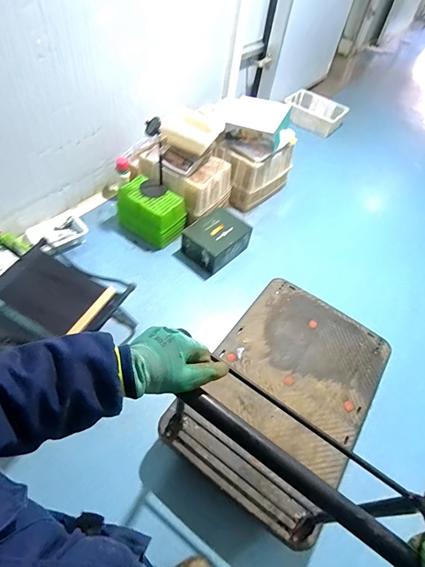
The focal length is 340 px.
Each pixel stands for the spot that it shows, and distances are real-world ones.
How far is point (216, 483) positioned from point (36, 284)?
0.939 m

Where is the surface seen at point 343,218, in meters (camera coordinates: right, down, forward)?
(0.866, -0.428, 2.253)

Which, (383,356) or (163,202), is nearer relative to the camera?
(383,356)

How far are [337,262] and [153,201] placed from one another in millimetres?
1125

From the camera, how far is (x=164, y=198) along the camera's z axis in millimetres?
1703

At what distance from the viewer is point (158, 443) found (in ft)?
3.954

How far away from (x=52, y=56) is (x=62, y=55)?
0.050 metres

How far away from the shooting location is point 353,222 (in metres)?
2.248

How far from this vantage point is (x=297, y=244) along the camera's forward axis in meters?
2.036

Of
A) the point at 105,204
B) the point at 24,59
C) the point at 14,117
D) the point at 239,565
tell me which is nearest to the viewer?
the point at 239,565

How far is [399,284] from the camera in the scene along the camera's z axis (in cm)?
194.2

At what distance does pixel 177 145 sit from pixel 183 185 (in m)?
0.188

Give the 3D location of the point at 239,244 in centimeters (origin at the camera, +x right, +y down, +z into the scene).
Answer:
(13.9, -19.6, 173.6)

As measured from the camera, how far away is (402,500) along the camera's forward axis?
0.567 meters

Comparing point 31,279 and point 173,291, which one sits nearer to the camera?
point 31,279

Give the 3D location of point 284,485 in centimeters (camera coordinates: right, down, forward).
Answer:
(22.0, 61.5, 103.9)

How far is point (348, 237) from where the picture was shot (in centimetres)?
214.5

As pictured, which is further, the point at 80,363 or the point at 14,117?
the point at 14,117

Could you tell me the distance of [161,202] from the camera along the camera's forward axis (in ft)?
5.540

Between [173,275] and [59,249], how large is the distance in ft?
1.879

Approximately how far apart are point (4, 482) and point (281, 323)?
1222 millimetres

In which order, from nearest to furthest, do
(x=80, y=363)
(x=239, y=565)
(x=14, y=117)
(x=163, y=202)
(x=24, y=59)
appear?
1. (x=80, y=363)
2. (x=239, y=565)
3. (x=24, y=59)
4. (x=14, y=117)
5. (x=163, y=202)

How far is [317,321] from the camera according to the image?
1402 millimetres
